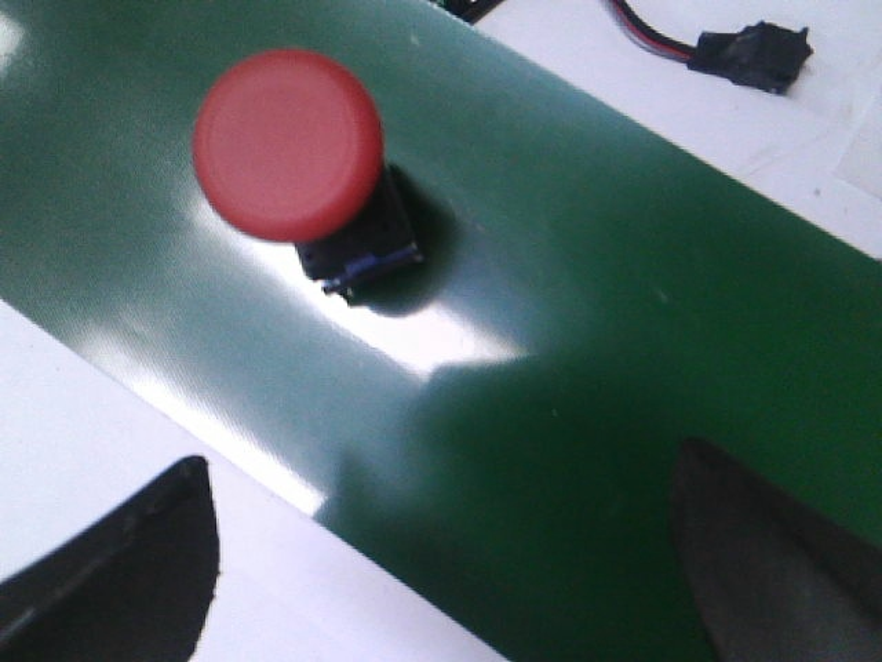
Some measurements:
1. What forward distance along the approach axis separates the fingertips from the red button seen at (x=290, y=131)?
3.9 cm.
2. up or down, gripper frame, gripper line to the red button seen at (x=290, y=131), how far
Up: 5.8 cm.
3. Determine the left-right offset of the red button seen at (x=290, y=131) from the fingertips.
Left: 3.2 cm.
